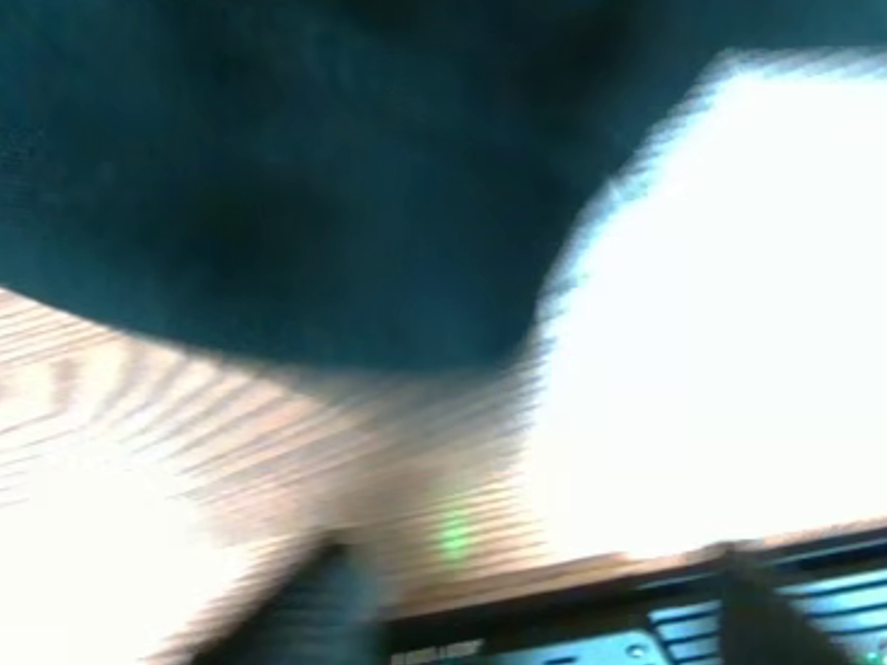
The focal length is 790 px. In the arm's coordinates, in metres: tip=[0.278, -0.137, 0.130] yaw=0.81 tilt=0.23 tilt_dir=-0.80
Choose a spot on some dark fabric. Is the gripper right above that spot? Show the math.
Dark fabric: pixel (238, 93)
Spot straight below the gripper: (538, 87)
Error right in the picture ≈ -0.077 m
Error up in the picture ≈ -0.002 m
Picture right, in the arm's axes = (cos(yaw), sin(yaw)) = (cos(0.81), sin(0.81)) = (0.689, 0.724)
Picture up, in the arm's axes = (-sin(yaw), cos(yaw)) = (-0.724, 0.689)
Move = error right * picture right + error up * picture up = -0.077 * (0.689, 0.724) + (-0.002) * (-0.724, 0.689) = (-0.052, -0.057) m
Goal = tip + move = (0.278, -0.137) + (-0.052, -0.057) = (0.226, -0.194) m
Distance to move = sqrt((-0.052)^2 + (-0.057)^2) = 0.077 m
Lined up (within 0.02 m)? 0.077 >= 0.02, so no
